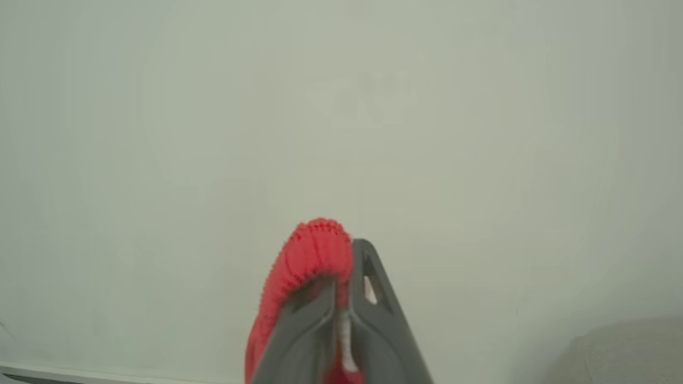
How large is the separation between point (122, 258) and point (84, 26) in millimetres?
377

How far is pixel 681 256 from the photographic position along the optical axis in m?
0.492

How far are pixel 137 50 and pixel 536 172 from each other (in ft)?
1.884

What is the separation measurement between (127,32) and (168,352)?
56.9 cm

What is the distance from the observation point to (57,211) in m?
0.755

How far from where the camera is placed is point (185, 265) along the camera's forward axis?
2.335ft

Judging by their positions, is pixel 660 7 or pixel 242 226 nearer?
pixel 660 7

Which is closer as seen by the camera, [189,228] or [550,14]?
[550,14]

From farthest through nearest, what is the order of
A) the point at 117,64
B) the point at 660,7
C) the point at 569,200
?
the point at 117,64 > the point at 569,200 > the point at 660,7

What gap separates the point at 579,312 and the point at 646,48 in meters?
0.341

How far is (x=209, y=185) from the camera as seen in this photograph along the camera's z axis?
651 mm

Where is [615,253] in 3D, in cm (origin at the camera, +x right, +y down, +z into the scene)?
(36.1, 7.9, 51.4)

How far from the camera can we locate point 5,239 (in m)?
0.818

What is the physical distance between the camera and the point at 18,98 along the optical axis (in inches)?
27.46

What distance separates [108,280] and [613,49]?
0.871 meters

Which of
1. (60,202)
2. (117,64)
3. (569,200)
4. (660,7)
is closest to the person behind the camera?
(660,7)

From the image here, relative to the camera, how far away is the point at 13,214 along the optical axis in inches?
31.10

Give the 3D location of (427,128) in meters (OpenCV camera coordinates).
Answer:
(0.113, -0.084, 0.537)

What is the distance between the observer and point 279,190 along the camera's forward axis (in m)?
0.621

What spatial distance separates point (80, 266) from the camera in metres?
0.785

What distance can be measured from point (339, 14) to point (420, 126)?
167 mm

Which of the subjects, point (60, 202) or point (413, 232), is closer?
point (413, 232)

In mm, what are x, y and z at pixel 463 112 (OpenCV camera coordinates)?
(154, -102, 520)
